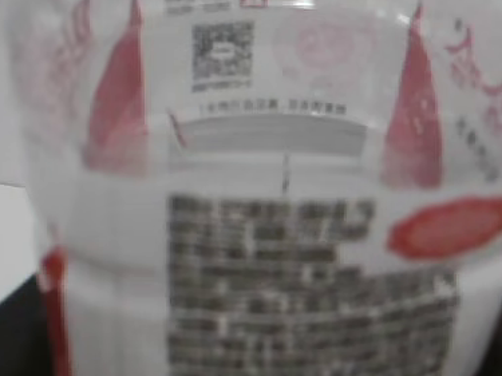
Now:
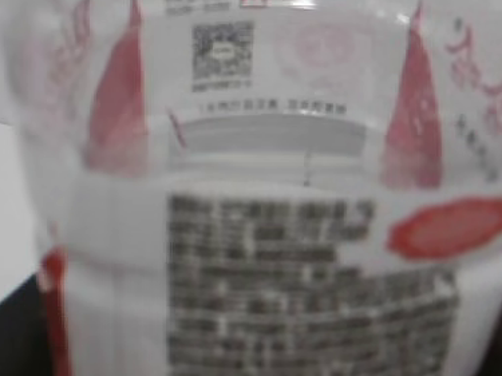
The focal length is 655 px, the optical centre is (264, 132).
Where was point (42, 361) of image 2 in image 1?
on the gripper
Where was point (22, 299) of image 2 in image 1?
on the gripper
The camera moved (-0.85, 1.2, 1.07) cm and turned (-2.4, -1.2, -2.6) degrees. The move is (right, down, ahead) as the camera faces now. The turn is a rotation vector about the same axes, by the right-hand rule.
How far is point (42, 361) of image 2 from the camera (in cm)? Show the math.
In image 1: it moves with the camera, so can't triangulate
Depth ≈ 8.4 cm
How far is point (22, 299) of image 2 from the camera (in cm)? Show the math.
In image 1: it moves with the camera, so can't triangulate
Depth ≈ 9.1 cm
